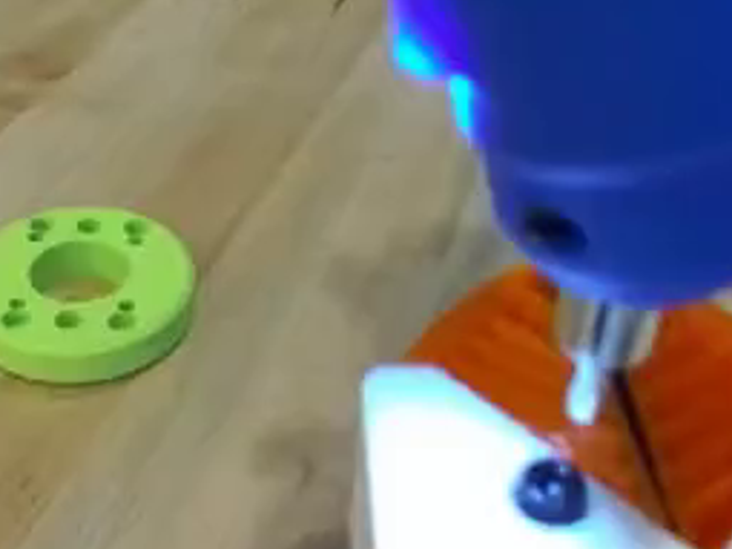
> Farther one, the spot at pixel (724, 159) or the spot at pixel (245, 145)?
The spot at pixel (245, 145) is more distant.
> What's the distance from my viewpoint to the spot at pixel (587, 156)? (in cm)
About 9.7 centimetres from the camera.
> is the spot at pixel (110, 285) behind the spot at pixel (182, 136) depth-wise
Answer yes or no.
no
